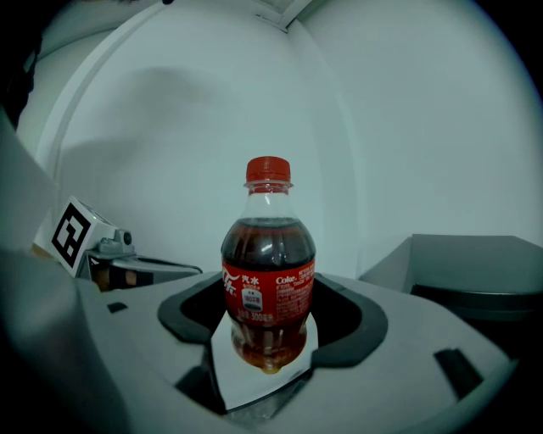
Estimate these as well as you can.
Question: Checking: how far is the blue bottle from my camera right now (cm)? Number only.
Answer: Not in view

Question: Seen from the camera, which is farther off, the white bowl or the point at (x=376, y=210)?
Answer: Not in view

Question: Estimate the real-world distance between the point at (x=188, y=210) and the point at (x=173, y=141). Use cm. Number only.
Answer: 17.7

Question: If you measured straight from the cola bottle @ (x=269, y=280) to the point at (x=286, y=169) with a ruler, what would you get (cm)? Number only.
Answer: 7.9

